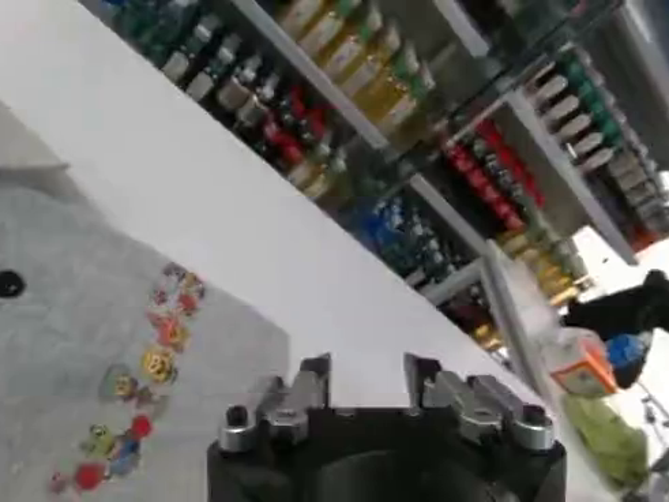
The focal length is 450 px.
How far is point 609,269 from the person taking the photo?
1.726 m

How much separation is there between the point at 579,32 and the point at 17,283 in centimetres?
116.0

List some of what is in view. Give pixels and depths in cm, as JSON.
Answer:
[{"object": "shirt", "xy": [32, 355], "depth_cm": 22.2}]

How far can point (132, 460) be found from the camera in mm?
229

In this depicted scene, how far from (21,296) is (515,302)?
109.5 centimetres

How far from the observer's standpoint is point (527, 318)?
1119 millimetres

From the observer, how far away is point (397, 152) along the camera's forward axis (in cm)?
125.7

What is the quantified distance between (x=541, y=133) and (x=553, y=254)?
470mm

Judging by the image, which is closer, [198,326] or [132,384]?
[132,384]

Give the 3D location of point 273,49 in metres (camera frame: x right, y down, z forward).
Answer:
(-0.182, -0.599, 1.348)

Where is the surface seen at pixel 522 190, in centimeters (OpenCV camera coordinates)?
(60.2, -19.3, 142.3)

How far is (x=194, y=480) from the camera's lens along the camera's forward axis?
24.7cm

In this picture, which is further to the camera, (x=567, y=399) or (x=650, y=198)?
(x=650, y=198)

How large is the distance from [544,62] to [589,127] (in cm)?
39.9

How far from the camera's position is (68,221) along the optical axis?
0.279m

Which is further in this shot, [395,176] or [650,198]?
[650,198]

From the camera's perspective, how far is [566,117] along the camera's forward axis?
1311 millimetres

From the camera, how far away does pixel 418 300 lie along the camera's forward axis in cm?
64.0
